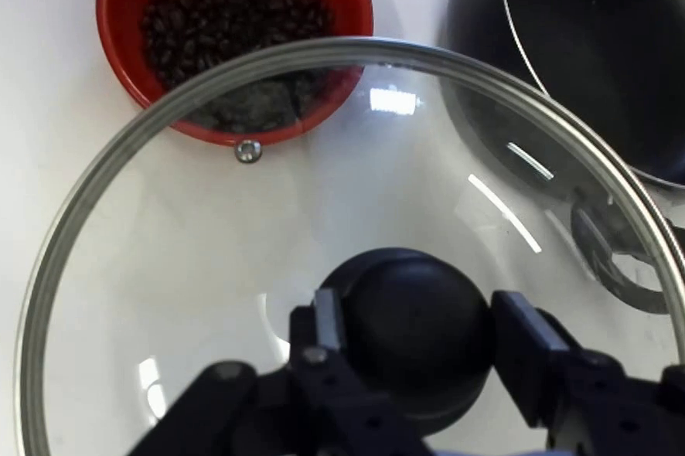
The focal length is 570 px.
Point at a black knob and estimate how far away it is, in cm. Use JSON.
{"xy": [418, 318], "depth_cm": 15.8}
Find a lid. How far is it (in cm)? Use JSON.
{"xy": [198, 241], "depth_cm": 21.5}
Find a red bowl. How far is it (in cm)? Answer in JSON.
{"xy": [126, 39], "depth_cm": 33.9}
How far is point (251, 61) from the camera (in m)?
0.22
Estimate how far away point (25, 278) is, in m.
0.36
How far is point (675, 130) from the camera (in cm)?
42.4
